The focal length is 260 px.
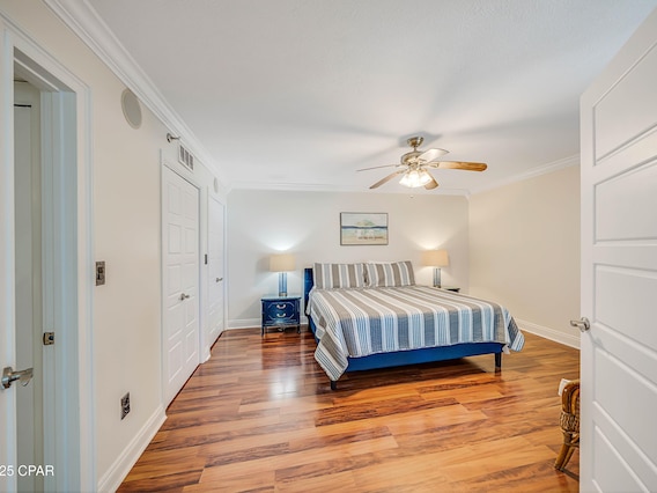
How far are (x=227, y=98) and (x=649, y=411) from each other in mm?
2742

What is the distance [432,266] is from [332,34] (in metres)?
4.29

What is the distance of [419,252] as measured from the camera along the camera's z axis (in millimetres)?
4919

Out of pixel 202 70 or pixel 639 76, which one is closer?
pixel 639 76

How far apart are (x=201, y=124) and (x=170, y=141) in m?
0.34

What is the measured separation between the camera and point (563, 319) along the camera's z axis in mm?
3281

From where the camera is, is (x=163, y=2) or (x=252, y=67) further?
(x=252, y=67)

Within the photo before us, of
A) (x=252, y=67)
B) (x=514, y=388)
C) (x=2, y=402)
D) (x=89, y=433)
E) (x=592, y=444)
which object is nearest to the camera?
(x=2, y=402)

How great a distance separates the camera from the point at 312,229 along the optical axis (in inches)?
182

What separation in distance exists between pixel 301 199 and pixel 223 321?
2.36 metres

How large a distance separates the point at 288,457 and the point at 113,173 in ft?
6.51

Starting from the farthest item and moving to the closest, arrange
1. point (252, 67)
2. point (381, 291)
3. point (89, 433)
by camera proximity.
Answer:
point (381, 291) > point (252, 67) > point (89, 433)

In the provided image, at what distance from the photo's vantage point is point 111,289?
1.50m

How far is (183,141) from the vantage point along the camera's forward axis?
2.50 meters

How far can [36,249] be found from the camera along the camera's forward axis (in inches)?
50.2

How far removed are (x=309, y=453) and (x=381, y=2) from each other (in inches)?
99.1

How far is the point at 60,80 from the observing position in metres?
1.20

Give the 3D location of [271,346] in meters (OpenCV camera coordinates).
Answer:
(-0.75, 1.36, 3.58)

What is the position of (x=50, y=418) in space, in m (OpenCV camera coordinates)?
(-1.27, 0.79, 1.28)

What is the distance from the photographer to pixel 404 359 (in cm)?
257

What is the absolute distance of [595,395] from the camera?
3.59 ft

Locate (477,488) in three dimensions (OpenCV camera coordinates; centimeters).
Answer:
(82, 133, 138)
